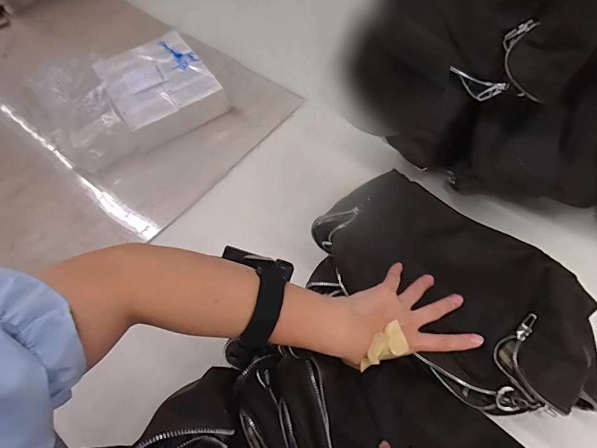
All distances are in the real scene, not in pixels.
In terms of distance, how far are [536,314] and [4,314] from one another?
0.450 meters

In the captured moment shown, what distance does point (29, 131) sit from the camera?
0.680 meters

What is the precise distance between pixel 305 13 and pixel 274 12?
3.43 inches

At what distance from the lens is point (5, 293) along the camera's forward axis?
230 mm

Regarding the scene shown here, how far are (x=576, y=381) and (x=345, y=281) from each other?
24.4cm

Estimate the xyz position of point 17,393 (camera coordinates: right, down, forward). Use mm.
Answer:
(-137, 83, 188)

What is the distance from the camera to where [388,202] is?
474 millimetres

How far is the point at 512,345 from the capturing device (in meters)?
0.405

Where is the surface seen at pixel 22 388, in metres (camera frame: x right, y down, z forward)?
(-0.135, 0.081, 0.189)

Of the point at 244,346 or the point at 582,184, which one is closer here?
the point at 244,346

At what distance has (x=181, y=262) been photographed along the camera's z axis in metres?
0.309

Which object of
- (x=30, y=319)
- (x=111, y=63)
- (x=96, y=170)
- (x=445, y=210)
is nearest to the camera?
(x=30, y=319)

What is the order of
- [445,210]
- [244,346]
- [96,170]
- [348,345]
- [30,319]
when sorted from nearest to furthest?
[30,319], [348,345], [244,346], [445,210], [96,170]

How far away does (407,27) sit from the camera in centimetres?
49.1

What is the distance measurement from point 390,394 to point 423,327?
0.089 metres

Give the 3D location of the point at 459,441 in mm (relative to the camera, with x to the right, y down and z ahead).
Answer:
(160, 215, 382)

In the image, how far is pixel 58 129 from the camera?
0.665 metres

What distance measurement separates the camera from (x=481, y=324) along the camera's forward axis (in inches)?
16.65

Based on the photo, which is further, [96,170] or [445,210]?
[96,170]

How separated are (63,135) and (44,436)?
1.864 feet

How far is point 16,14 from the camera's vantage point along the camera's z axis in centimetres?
85.3

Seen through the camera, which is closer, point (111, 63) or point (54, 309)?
point (54, 309)

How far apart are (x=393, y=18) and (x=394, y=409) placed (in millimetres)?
471
